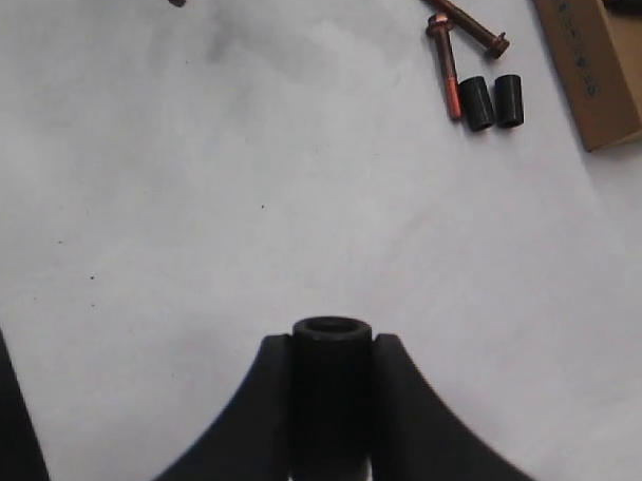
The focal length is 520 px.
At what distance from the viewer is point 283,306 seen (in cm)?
30.6

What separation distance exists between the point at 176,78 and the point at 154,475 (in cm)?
22.0

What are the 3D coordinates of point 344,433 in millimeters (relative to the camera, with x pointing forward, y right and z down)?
(109, 5, 40)

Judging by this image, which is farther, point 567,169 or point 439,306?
point 567,169

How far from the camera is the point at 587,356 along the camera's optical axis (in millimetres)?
360

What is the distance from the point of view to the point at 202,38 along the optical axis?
317 mm

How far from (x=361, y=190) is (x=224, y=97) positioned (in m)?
0.103

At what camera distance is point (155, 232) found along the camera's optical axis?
29.2 cm

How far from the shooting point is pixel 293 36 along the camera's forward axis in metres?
0.335

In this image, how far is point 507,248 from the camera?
0.355m

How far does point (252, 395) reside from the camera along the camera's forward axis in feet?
0.301

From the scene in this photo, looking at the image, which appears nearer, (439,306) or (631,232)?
(439,306)

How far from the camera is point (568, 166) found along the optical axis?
38.1 centimetres

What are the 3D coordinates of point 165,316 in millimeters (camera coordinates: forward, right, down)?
(287, -85, 42)

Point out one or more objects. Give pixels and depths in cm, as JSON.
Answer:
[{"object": "black sleeve", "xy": [332, 397], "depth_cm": 10.9}]

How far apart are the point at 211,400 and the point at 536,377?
0.209m

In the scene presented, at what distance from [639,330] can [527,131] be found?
16.4cm
